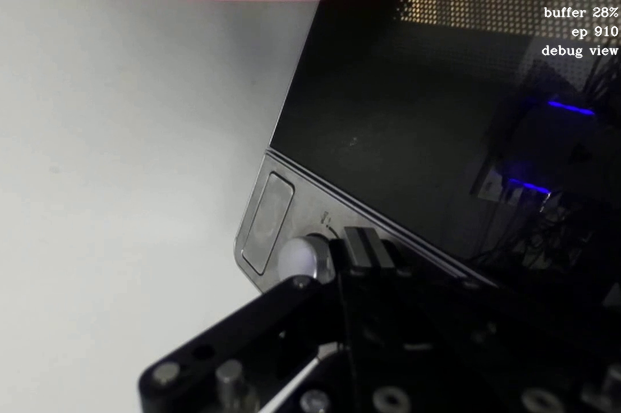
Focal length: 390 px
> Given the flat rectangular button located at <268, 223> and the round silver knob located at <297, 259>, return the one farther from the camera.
The flat rectangular button
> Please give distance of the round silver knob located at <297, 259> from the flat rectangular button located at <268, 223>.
Approx. 46 millimeters
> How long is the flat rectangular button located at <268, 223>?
Approx. 59 millimeters
